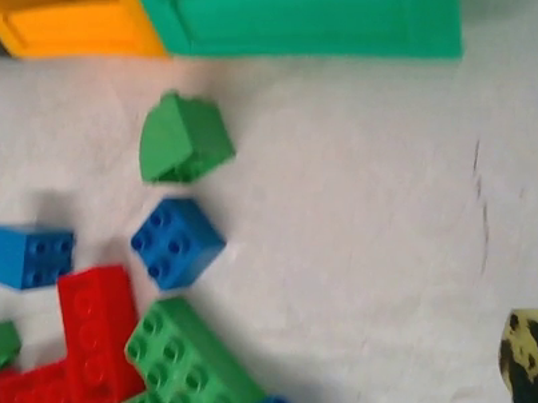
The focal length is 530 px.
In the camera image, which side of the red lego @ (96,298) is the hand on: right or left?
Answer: Right
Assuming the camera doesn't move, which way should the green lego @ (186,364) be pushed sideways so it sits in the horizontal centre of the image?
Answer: Right
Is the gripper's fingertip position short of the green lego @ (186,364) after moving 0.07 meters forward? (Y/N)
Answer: Y
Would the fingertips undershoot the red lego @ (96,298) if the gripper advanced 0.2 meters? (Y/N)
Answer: N
